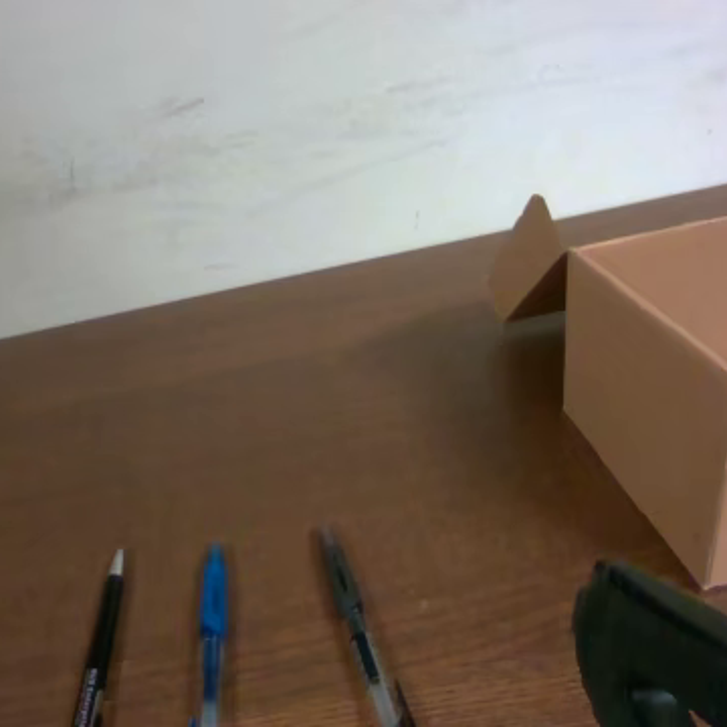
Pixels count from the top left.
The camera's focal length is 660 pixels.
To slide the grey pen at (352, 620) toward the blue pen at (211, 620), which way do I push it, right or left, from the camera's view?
left
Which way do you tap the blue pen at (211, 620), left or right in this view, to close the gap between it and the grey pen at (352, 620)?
right
